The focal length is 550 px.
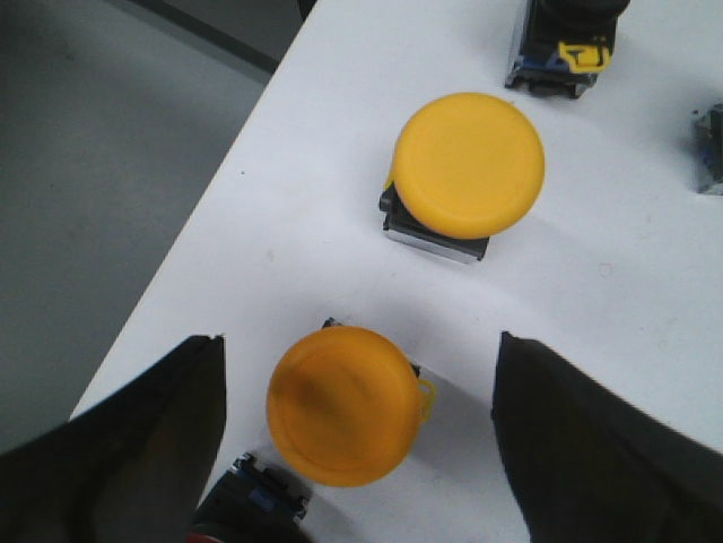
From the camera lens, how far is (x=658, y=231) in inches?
8.27

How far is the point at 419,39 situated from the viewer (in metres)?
0.226

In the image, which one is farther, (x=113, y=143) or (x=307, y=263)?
(x=113, y=143)

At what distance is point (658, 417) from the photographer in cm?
20.0

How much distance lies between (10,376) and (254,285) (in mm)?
943

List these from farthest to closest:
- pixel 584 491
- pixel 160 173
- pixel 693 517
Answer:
pixel 160 173, pixel 584 491, pixel 693 517

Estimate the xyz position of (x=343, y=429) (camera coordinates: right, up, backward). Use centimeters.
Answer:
(-0.4, -4.4, -13.4)

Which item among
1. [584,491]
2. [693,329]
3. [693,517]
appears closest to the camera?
[693,517]

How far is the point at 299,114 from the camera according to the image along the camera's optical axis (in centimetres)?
22.3

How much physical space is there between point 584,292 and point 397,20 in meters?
0.130

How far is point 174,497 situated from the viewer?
0.293 feet

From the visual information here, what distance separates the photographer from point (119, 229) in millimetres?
980

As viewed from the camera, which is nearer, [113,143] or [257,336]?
[257,336]

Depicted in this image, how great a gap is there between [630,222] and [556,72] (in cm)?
6.3

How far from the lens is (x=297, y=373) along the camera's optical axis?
136 millimetres

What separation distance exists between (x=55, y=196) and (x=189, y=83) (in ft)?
1.021

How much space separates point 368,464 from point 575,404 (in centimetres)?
6.1

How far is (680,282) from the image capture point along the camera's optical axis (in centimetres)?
20.7

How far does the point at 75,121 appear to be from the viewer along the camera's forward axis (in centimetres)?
101.8

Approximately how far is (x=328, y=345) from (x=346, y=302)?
0.242ft

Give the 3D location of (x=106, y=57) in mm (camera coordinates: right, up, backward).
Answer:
(-473, 350, -1034)

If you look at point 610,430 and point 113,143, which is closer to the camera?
point 610,430

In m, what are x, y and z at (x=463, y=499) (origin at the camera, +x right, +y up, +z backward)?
(0.036, -0.090, -0.199)
